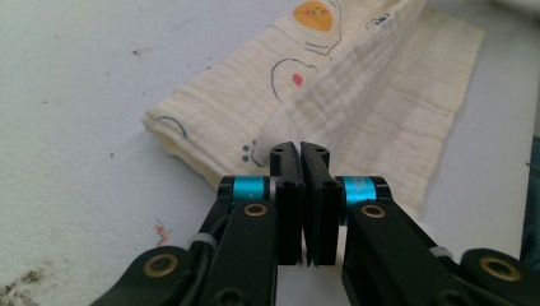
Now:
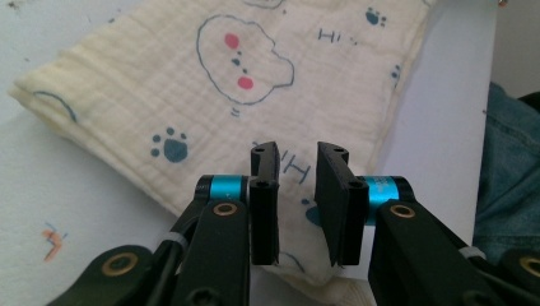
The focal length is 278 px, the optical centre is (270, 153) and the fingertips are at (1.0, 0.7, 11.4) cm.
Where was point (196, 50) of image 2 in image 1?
[271, 84]
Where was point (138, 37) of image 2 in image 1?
[228, 76]
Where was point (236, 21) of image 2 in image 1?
[300, 64]
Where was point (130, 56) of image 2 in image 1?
[223, 89]
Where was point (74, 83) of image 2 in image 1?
[185, 109]
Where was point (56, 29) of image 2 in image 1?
[165, 71]
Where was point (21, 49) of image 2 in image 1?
[140, 85]
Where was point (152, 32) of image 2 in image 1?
[238, 72]
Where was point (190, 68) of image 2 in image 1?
[267, 98]
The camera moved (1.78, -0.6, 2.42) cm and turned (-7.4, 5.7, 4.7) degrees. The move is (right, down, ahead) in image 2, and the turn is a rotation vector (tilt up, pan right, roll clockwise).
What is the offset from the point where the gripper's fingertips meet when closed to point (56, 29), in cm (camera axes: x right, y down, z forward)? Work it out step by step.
Match in image 1: (165, 71)
Lens distortion: small
Without the rotation = (165, 71) rotated by (7.4, -5.7, -4.7) degrees = (117, 36)
Shift in x = 117 - 56 = 61 px
Pixels from centre = 117 - 270 = -153 px
Depth = (focal length * move right - pixels from centre * move ahead) / shift = (278 * 1.78 - (-153) * 2.42) / 61 = (494.84 - (-370.26)) / 61 = 865.1 / 61 = 14.2 cm
Right of the camera ≈ -11.1 cm
Down from the camera ≈ -6.4 cm
Offset = (right, down, depth) - fingertips = (-11.1, -6.4, 14.2) - (1.0, 0.7, 11.4) = (-12.1, -7.1, 2.8) cm
Between the fingers? no
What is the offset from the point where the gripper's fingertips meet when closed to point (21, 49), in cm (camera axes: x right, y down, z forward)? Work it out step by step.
Match in image 1: (140, 85)
Lens distortion: small
Without the rotation = (140, 85) rotated by (7.4, -5.7, -4.7) degrees = (91, 54)
Shift in x = 91 - 21 = 70 px
Pixels from centre = 91 - 270 = -179 px
Depth = (focal length * move right - pixels from centre * move ahead) / shift = (278 * 1.78 - (-179) * 2.42) / 70 = (494.84 - (-433.18)) / 70 = 928.02 / 70 = 13.3 cm
Right of the camera ≈ -12.1 cm
Down from the camera ≈ -5.0 cm
Offset = (right, down, depth) - fingertips = (-12.1, -5.0, 13.3) - (1.0, 0.7, 11.4) = (-13.1, -5.7, 1.9) cm
Between the fingers? no
